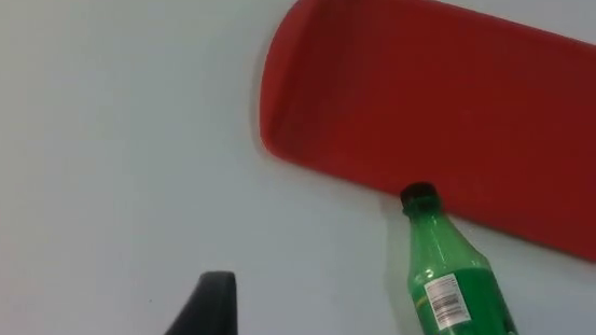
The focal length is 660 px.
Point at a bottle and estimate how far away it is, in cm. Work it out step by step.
Position in the image: (468, 326)
Endpoints: (413, 301), (493, 274)
Apparent size = sqrt((493 - 413)^2 + (301 - 274)^2) = 84 px
True size: about 5.8 cm
Distance = focal length * true size / apparent size = 660 * 5.8 / 84 = 45.6 cm
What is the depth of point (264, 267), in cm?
51.2
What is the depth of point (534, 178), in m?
0.583
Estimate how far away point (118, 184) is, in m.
0.544
